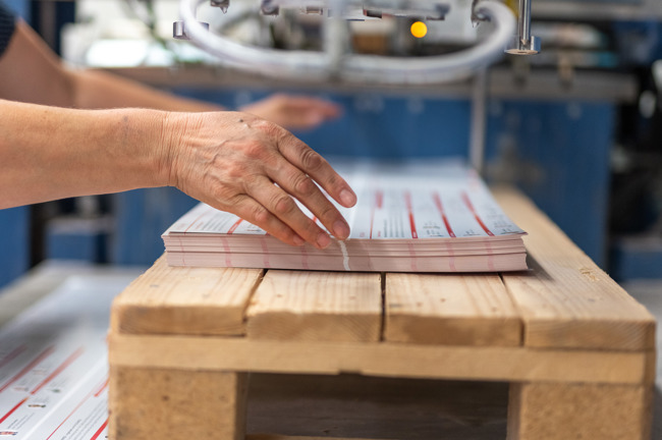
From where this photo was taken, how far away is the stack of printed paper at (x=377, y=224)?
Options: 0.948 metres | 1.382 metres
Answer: 1.382 metres
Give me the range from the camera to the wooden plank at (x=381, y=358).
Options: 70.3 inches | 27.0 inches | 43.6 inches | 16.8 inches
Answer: 43.6 inches
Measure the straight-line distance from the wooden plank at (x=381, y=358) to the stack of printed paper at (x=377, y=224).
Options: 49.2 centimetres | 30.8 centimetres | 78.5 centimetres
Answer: 30.8 centimetres
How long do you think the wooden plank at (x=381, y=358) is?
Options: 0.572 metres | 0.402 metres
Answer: 0.572 metres
